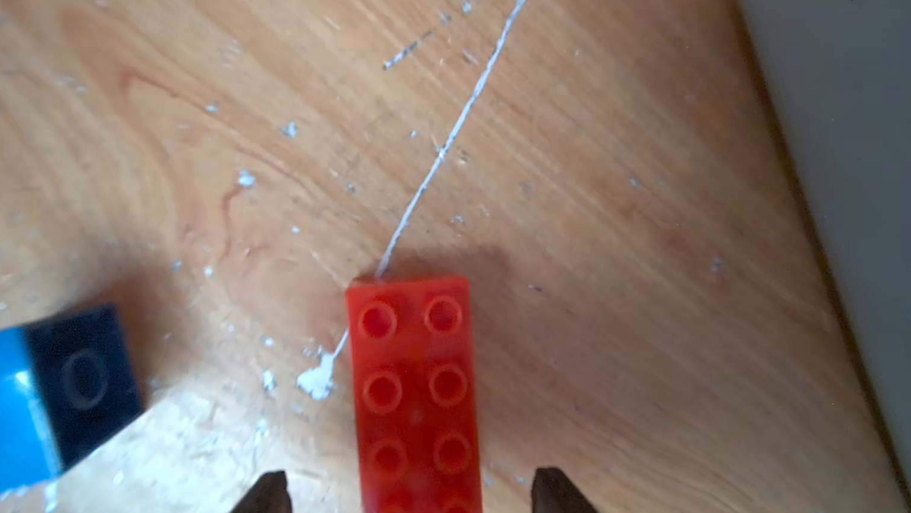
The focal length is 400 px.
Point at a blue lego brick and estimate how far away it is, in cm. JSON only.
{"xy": [34, 387], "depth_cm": 8.6}
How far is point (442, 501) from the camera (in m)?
0.103
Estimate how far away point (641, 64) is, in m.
0.123
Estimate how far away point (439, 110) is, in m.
0.119
